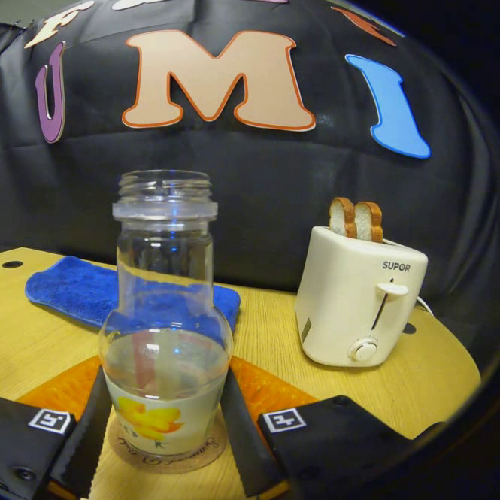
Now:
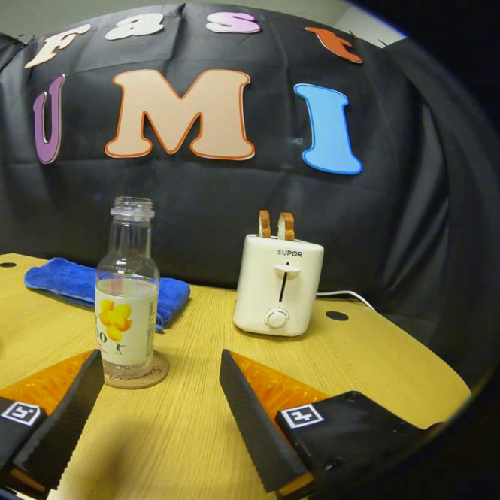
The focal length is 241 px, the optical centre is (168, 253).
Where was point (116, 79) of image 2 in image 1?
[130, 41]
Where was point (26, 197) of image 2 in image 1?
[32, 183]
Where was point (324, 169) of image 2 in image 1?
[395, 149]
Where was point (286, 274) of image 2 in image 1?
[387, 295]
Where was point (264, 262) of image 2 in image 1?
[360, 276]
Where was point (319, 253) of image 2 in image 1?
[423, 264]
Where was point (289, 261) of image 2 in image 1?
[394, 277]
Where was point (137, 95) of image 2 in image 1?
[158, 56]
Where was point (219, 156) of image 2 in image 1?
[273, 125]
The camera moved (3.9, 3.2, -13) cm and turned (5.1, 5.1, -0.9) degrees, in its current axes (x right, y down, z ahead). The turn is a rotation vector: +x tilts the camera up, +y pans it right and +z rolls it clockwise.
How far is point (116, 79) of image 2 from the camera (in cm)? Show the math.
Same point in image 1: (130, 41)
Lens distortion: too large to triangulate
Depth by eye ≈ 54.4 cm
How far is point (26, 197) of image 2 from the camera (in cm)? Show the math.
Same point in image 1: (32, 183)
Lens distortion: too large to triangulate
Depth by eye ≈ 74.7 cm
